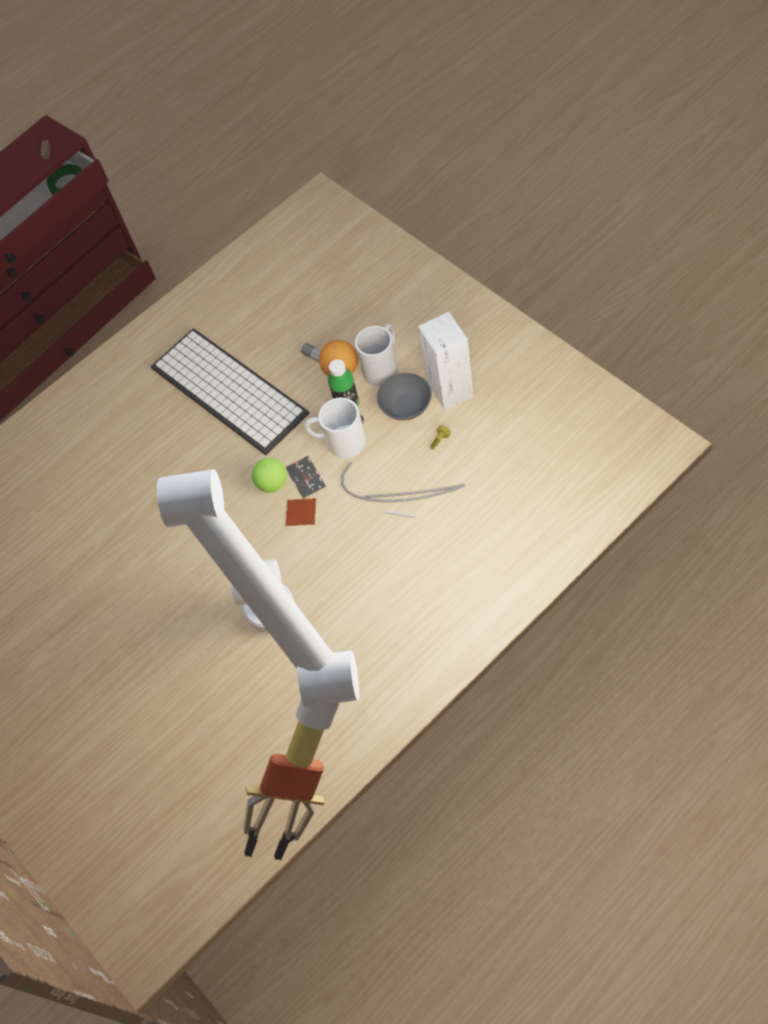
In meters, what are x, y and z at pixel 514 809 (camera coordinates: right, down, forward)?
(0.310, 0.706, 2.761)

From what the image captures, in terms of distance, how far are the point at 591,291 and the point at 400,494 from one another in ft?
4.844

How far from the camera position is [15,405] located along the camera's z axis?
11.545 feet

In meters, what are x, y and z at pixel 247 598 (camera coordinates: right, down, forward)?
(-0.196, 0.124, 1.672)

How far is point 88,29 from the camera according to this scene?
4384 mm

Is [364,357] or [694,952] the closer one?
[364,357]

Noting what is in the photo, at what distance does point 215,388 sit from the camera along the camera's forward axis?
244.9 cm

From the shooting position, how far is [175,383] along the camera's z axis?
2.469m

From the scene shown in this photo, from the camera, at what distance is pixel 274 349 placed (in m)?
2.497

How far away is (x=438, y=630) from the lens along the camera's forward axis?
2.131 m

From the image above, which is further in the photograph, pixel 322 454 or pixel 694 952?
pixel 694 952

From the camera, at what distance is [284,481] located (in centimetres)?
229.5

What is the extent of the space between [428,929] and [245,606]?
0.985 metres

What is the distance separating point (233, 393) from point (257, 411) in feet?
0.241

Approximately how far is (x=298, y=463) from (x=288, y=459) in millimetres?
24

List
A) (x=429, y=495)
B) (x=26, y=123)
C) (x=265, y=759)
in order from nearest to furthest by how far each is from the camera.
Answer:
(x=265, y=759) → (x=429, y=495) → (x=26, y=123)

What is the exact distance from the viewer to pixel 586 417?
7.583 feet

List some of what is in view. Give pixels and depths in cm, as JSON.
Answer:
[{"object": "tile", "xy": [300, 512], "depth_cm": 228.8}]
